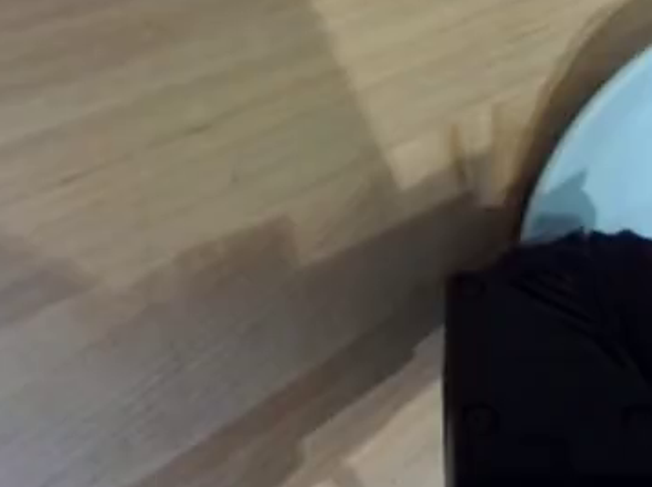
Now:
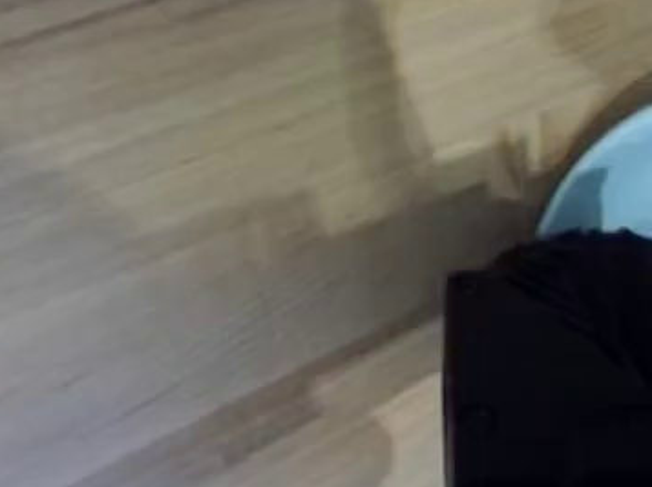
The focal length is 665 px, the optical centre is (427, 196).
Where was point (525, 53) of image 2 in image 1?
[479, 37]
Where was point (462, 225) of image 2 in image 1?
[409, 238]
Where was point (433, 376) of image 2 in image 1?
[374, 412]
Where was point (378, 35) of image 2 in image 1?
[319, 11]
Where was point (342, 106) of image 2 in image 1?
[274, 101]
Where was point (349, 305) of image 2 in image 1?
[282, 345]
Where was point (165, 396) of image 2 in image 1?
out of view
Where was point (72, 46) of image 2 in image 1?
out of view
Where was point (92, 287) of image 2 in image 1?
out of view
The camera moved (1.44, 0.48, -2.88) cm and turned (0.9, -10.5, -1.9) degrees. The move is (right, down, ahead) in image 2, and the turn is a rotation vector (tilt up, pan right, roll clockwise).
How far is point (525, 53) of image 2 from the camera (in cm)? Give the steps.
Same point in image 1: (479, 37)
Lens distortion: small
With the camera's turn undone = (479, 37) rotated by (-0.9, 10.5, 1.9) degrees = (610, 47)
Parallax in x = 610 − 525 = 85 px
Pixels from centre = 610 − 427 = 183 px
Depth = (focal length × move right − pixels from centre × move ahead) ÷ parallax = (665 × 1.44 − 183 × (-2.88)) ÷ 85 = (957.6 − (-527.04)) ÷ 85 = 1484.64 ÷ 85 = 17.5 cm
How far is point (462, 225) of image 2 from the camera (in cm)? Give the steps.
Same point in image 1: (409, 238)
Lens distortion: small
With the camera's turn undone = (409, 238) rotated by (-0.9, 10.5, 1.9) degrees = (530, 250)
Parallax in x = 530 − 462 = 68 px
Pixels from centre = 530 − 427 = 103 px
Depth = (focal length × move right − pixels from centre × move ahead) ÷ parallax = (665 × 1.44 − 103 × (-2.88)) ÷ 68 = (957.6 − (-296.64)) ÷ 68 = 1254.24 ÷ 68 = 18.4 cm
